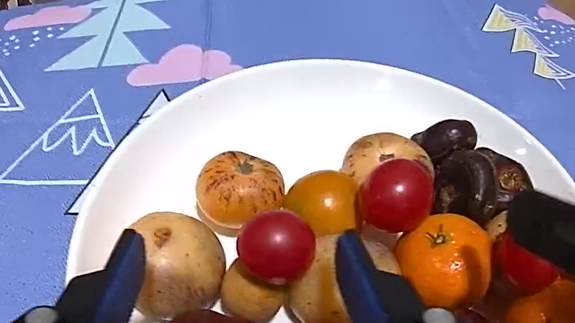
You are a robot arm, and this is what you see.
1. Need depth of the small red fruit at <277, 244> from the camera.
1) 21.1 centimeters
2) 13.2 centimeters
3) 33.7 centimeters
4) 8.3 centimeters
2
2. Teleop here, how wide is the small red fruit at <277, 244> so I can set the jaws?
2.6 centimeters.
